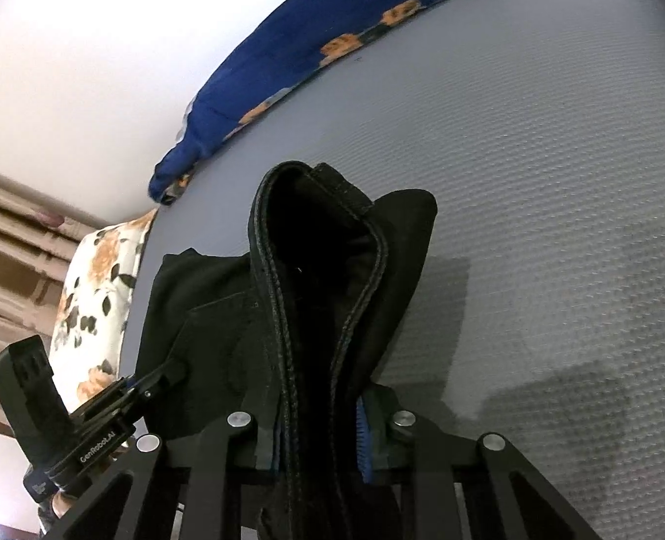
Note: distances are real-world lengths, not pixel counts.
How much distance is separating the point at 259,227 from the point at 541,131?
191mm

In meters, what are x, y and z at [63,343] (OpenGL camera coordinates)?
(-0.818, -0.215, -0.630)

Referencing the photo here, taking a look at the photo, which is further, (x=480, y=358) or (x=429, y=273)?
(x=429, y=273)

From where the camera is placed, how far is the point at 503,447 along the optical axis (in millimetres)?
62

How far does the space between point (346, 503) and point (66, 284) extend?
1.09 m

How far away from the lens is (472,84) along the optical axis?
20.2 cm

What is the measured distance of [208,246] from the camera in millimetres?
409

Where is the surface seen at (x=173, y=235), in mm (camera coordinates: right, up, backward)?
(-321, 73, -554)

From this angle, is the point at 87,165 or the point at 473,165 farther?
the point at 87,165

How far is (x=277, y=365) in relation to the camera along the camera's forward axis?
0.299ft

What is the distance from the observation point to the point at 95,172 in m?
0.71

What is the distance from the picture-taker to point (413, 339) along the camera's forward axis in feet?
0.57

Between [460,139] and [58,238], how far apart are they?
4.238ft

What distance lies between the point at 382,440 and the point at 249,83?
1.580ft

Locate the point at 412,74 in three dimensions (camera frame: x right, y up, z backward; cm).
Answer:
(8.3, 19.8, -25.2)

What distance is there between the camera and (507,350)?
13.5 centimetres

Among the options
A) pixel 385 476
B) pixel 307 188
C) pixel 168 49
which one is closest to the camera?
pixel 385 476

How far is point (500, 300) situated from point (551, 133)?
0.12 meters

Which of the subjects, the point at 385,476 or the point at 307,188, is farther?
the point at 307,188

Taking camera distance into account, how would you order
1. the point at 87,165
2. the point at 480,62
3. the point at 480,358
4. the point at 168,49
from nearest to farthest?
the point at 480,358, the point at 480,62, the point at 168,49, the point at 87,165

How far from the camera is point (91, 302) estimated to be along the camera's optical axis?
65.4 centimetres

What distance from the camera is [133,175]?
74.3 cm

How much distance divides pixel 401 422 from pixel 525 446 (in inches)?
3.70
